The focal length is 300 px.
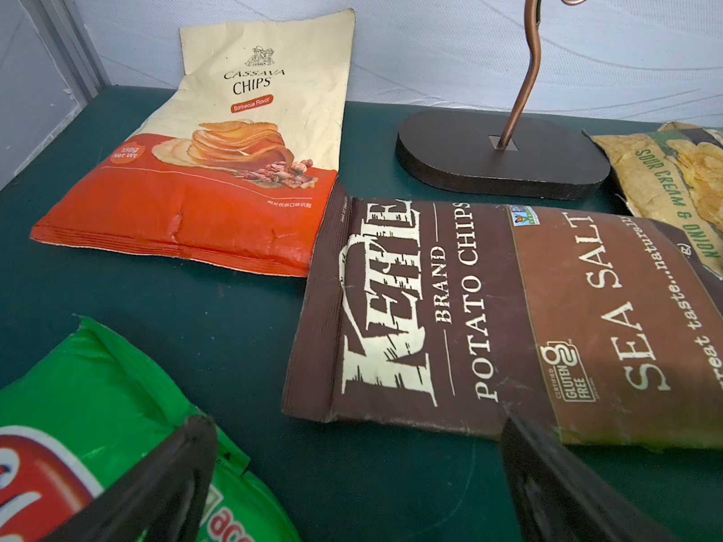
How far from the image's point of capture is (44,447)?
12.1 cm

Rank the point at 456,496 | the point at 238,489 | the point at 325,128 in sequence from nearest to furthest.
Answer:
the point at 238,489, the point at 456,496, the point at 325,128

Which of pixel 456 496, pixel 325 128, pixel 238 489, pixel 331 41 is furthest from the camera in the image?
pixel 331 41

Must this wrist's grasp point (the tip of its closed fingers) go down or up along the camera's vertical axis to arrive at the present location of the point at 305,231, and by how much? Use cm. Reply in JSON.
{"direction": "up", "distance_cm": 7.3}

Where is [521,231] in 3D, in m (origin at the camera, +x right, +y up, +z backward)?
(0.114, 0.027, -0.216)

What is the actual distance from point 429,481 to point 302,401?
2.86 inches

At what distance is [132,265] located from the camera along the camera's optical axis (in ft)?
0.674

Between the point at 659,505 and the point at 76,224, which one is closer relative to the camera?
the point at 659,505

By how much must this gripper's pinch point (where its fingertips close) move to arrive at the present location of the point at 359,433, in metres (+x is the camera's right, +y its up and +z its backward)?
(-0.001, -0.032, -0.066)

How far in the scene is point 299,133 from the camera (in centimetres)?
26.0

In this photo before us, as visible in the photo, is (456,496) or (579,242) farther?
(579,242)

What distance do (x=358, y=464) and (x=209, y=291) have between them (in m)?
0.134

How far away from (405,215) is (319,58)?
0.176m

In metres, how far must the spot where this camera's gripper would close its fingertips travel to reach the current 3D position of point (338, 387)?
0.060

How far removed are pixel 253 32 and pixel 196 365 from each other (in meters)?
0.290

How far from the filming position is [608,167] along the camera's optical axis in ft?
0.956

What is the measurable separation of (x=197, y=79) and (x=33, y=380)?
269mm

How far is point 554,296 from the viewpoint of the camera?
19.2 centimetres

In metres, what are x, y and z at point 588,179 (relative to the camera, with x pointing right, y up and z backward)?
(0.207, 0.078, -0.276)

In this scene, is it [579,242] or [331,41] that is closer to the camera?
[579,242]

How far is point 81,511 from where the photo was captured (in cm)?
6.1

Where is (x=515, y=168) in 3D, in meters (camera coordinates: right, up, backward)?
(0.141, 0.088, -0.276)

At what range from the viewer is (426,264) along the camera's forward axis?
0.208 meters

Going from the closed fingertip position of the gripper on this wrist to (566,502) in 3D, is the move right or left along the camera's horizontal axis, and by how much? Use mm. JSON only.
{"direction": "right", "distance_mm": 47}

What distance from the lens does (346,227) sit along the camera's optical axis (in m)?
0.221

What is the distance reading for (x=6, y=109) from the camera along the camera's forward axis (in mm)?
287

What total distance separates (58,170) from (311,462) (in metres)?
0.308
